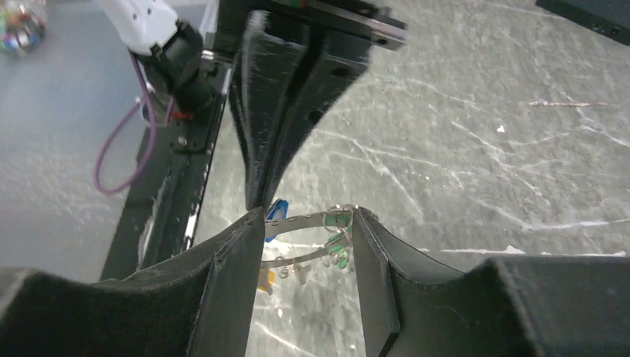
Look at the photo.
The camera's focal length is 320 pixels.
### Please report how much more distance separates the camera from point (514, 76) than from point (527, 243). Report lengths in centimetres.
10.7

### please estimate depth for point (529, 111)
Report lengths in centimetres.
47.4

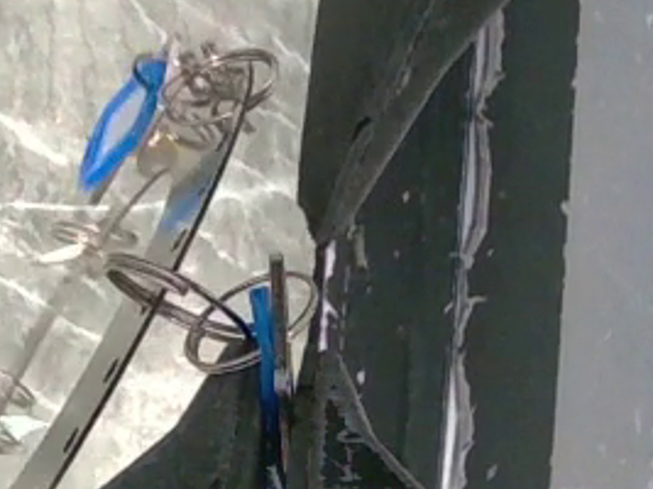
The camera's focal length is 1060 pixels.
### Please report how much more distance separates the camera from point (527, 411) than from point (74, 106). Report lengths in centimetres.
7.3

### please estimate depth for point (446, 389)
Report lengths in centimetres.
45.1

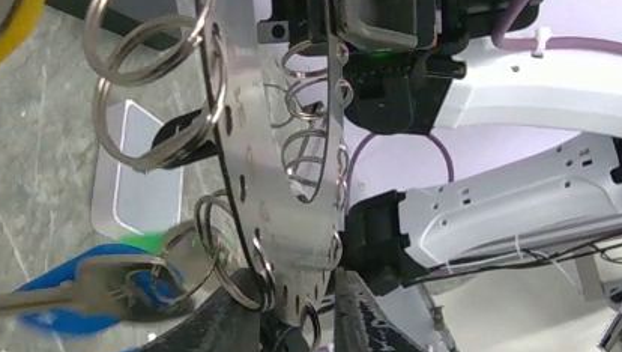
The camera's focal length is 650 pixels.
### Please report how much more distance separates the camera from point (570, 270) than from point (0, 241). Report lengths in centimetres.
63.2

### please estimate depth for point (609, 130)
Report lengths in centimetres.
44.0

